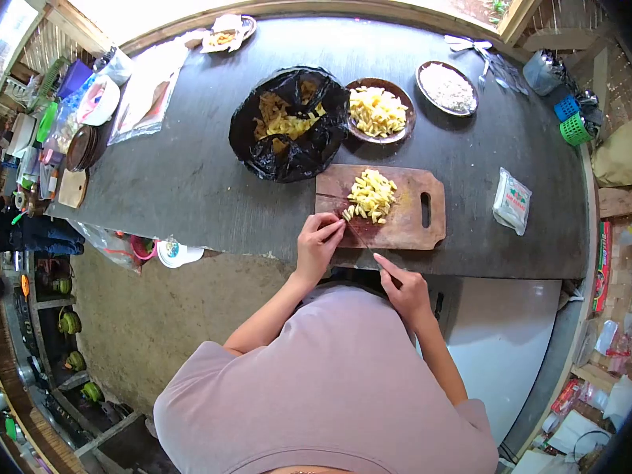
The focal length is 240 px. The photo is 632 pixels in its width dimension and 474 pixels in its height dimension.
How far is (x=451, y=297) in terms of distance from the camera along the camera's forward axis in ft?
2.108

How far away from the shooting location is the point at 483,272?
0.511 metres

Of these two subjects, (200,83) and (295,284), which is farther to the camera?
(200,83)

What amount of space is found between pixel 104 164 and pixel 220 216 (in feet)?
1.840

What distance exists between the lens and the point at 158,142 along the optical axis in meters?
0.565

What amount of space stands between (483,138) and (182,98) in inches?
34.54

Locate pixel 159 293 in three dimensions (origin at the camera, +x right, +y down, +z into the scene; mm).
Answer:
(-1176, 444, 1521)

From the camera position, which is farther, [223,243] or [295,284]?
[223,243]

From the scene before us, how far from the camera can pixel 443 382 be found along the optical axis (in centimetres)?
33.3

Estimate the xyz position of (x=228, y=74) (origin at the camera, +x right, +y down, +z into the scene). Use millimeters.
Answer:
(-251, -474, 556)

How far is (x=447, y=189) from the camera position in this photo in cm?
50.6

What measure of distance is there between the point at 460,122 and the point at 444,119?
5.1cm

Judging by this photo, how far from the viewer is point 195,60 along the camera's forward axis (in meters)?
0.563

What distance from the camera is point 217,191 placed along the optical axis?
0.553m

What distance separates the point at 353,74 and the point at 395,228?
0.412 meters

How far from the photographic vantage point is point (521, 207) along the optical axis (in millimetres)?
453

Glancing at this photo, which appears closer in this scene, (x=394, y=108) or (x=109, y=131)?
(x=394, y=108)

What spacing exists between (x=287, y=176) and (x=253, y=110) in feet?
0.610

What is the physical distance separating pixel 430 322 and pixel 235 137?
0.557 meters

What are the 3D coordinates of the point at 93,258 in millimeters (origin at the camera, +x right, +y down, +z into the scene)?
(-2162, 238, 1614)

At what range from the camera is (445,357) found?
37.3 cm
